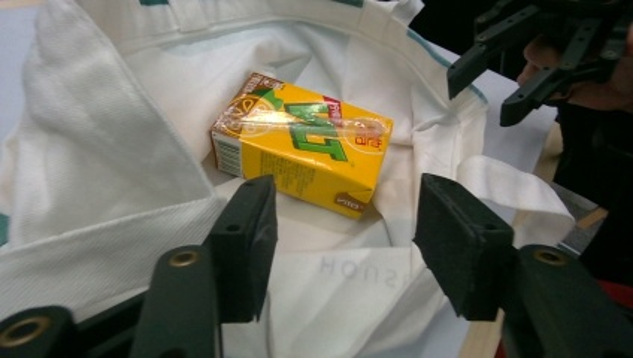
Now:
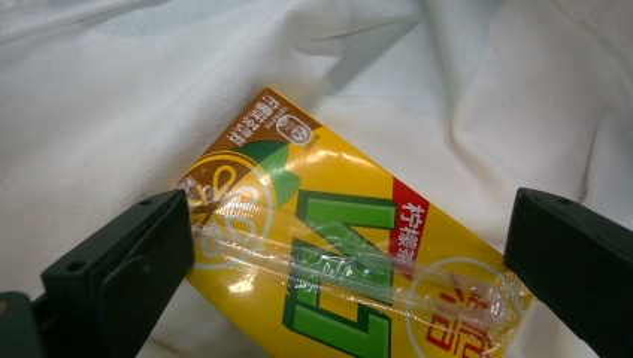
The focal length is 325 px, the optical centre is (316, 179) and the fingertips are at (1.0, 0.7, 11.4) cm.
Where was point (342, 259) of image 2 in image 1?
[311, 124]
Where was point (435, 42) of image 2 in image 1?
[322, 65]
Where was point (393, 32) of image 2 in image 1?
[299, 64]
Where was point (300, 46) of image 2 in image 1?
[261, 63]
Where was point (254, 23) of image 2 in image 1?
[237, 54]
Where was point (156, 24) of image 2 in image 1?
[190, 51]
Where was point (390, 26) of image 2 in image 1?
[298, 60]
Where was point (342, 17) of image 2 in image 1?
[276, 50]
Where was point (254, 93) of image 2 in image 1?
[249, 74]
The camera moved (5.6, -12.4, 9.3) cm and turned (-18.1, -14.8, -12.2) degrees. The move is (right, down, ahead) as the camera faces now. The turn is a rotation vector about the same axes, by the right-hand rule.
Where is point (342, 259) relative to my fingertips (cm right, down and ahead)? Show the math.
In image 1: (311, 124)
Lens distortion: small
Without the rotation = (311, 124) rotated by (18.1, 14.8, 12.2) degrees = (427, 14)
Shift in y = 14 - 259 = -245 px
Pixels from centre = 14 - 179 = -165 px
Depth = (focal length · move down - pixels from centre · move ahead) / shift = (325 · (-12.4) - (-165) · 9.3) / (-245) = (-4030 - (-1534.5)) / (-245) = -2495.5 / (-245) = 10.2 cm
Right of the camera = (x - centre x) · depth / focal length = (342 - 316) · 10.2 / 325 = 0.8 cm
Down from the camera = (y - centre y) · depth / focal length = (259 - 179) · 10.2 / 325 = 2.5 cm
Offset = (right, down, depth) - fingertips = (0.8, 2.5, 10.2) - (1.0, 0.7, 11.4) = (-0.2, 1.8, -1.2) cm
Would the fingertips close on that exact spot? maybe
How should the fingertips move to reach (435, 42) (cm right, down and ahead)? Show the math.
In image 1: (322, 65)
Lens distortion: small
Without the rotation = (322, 65) rotated by (18.1, 14.8, 12.2) degrees = (462, -65)
Shift in y = -65 - 42 = -107 px
Pixels from centre = -65 - 179 = -244 px
Depth = (focal length · move down - pixels from centre · move ahead) / shift = (325 · (-12.4) - (-244) · 9.3) / (-107) = (-4030 - (-2269.2)) / (-107) = -1760.8 / (-107) = 16.5 cm
Right of the camera = (x - centre x) · depth / focal length = (435 - 316) · 16.5 / 325 = 6.0 cm
Down from the camera = (y - centre y) · depth / focal length = (42 - 179) · 16.5 / 325 = -7.0 cm
Offset = (right, down, depth) - fingertips = (6.0, -7.0, 16.5) - (1.0, 0.7, 11.4) = (5.0, -7.7, 5.1) cm
Would the fingertips close on that exact spot? no
